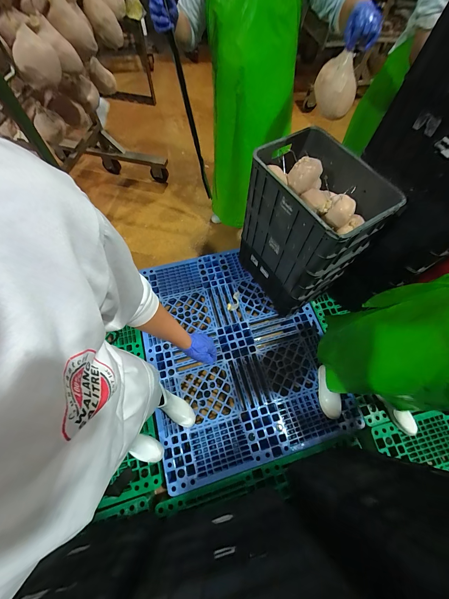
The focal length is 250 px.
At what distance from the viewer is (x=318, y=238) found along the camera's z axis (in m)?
0.871

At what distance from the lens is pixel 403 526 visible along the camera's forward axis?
506 millimetres

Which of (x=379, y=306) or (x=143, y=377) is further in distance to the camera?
(x=379, y=306)

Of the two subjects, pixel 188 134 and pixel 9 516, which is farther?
pixel 188 134

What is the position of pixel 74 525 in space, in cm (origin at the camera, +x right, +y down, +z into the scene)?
(-12.8, 19.3, 21.2)

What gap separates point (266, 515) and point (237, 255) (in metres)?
1.256

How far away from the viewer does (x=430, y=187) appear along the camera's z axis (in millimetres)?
838

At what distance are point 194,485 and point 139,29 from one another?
223.7 centimetres

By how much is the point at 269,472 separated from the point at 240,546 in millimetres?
449

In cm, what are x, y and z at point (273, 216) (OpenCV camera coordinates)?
(20.7, -35.6, 105.8)

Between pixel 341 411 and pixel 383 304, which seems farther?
pixel 341 411

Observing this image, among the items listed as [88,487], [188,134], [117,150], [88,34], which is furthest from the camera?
[188,134]

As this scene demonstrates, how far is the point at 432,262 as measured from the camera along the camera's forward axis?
99.4 cm

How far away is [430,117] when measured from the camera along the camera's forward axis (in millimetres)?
790

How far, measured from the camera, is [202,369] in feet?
4.358

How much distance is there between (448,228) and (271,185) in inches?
24.98

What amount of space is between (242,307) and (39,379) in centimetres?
134.4

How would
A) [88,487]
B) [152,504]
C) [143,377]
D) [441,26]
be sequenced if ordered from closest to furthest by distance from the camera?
[88,487] → [143,377] → [441,26] → [152,504]

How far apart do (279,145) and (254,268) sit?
0.623m

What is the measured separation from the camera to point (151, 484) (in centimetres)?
110.4

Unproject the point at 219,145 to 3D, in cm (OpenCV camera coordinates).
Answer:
(-2.8, -80.9, 130.2)

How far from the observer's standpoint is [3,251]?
14.2 centimetres

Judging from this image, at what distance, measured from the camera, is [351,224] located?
102.2 centimetres
